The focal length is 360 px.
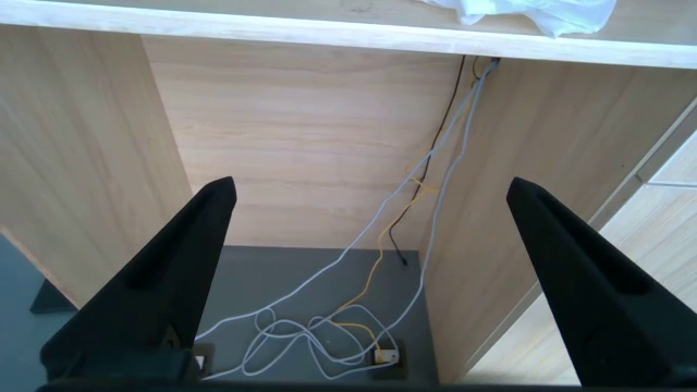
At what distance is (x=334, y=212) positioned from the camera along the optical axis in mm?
1109

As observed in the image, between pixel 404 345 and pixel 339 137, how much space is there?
2.080ft

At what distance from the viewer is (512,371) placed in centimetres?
84.5

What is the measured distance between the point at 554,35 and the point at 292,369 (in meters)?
0.993

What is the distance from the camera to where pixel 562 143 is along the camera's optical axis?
53.1 cm

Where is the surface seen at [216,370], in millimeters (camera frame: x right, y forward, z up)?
(-367, 995, -445)

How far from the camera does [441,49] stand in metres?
0.279

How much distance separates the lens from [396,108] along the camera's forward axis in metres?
0.849

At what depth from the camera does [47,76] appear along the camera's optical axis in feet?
1.660

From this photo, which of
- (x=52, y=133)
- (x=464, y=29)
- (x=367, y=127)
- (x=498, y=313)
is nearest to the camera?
(x=464, y=29)

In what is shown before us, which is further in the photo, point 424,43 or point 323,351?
point 323,351

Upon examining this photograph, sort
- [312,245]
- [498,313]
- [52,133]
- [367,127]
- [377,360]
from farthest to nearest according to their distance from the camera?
[312,245], [377,360], [367,127], [498,313], [52,133]

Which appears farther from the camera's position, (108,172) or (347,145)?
(347,145)

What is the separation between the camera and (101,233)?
2.084 ft

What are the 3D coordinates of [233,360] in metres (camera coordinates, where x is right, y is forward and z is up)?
(-0.324, 1.011, -0.425)

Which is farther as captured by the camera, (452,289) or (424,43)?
(452,289)

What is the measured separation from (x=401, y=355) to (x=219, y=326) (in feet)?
1.778

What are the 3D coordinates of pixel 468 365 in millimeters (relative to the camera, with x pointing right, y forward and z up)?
(279, 836, -361)

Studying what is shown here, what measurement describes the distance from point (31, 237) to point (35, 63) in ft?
0.797

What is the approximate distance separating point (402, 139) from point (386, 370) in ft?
2.114

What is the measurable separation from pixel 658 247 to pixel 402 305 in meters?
0.715

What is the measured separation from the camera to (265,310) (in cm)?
109.3

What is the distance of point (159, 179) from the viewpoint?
810 millimetres
